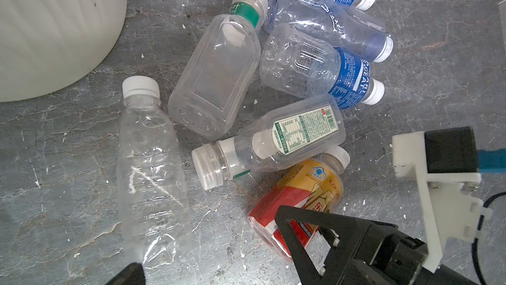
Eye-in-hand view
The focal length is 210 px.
Input: Tell me whether the green-and-white label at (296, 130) needs to go down or up in the image to reach the blue-labelled bottle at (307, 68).
(A) down (B) up
Output: B
Input: Is the green-and-white label too wide for a parallel gripper with a 2 inches stroke?
(A) No (B) Yes
Output: A
